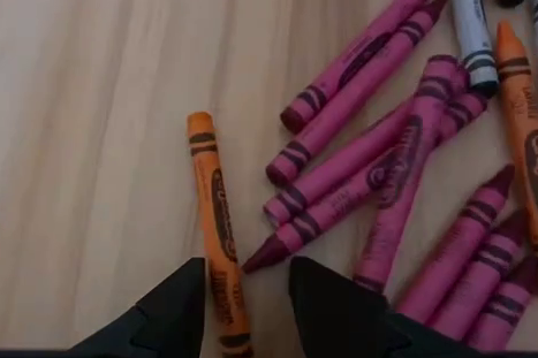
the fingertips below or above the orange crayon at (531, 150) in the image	Below.
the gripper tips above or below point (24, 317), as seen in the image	Above.
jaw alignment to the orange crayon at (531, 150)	0.083 meters right / 0.035 meters up.
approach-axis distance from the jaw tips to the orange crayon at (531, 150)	0.014 meters.
